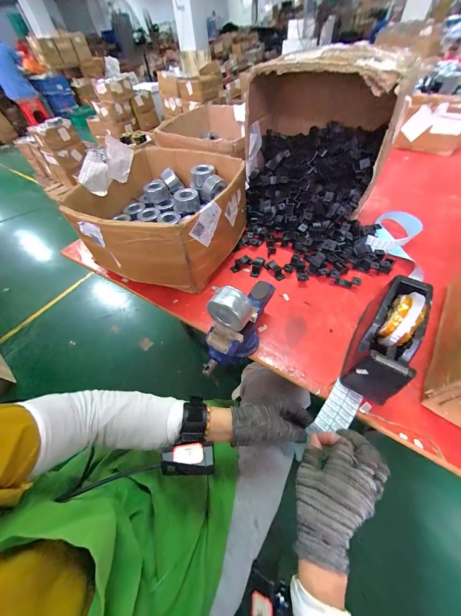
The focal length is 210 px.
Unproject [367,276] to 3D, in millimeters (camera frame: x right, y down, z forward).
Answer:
(320, -73, 501)

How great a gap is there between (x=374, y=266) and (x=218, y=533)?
0.59 m

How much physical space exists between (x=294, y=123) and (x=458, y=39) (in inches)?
70.22

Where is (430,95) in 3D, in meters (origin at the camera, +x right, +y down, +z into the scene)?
(0.708, -0.750, 0.760)

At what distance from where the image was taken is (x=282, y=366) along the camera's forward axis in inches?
15.32

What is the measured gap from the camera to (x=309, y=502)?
252mm

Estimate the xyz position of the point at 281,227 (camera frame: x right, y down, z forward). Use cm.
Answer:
(14.0, -22.2, 59.3)

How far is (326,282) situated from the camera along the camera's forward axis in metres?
0.49

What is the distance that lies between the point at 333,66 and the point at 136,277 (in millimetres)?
585

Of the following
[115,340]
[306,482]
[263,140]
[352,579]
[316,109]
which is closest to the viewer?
[306,482]

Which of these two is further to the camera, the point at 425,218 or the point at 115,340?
the point at 115,340

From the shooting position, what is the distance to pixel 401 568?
0.83 metres

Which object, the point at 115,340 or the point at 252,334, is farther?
the point at 115,340

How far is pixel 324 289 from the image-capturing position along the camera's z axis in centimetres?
48.3

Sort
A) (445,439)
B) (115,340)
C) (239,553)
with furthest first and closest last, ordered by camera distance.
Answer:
1. (115,340)
2. (239,553)
3. (445,439)

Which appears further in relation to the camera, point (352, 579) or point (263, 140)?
point (352, 579)

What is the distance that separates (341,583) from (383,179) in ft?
3.35

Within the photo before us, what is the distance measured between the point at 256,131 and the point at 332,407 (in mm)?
723

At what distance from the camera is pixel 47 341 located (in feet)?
4.53

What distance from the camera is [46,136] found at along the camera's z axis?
192.8 centimetres

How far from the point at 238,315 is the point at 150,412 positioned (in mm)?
191

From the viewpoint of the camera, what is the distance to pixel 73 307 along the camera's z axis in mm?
1447

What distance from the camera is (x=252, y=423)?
30.9 centimetres
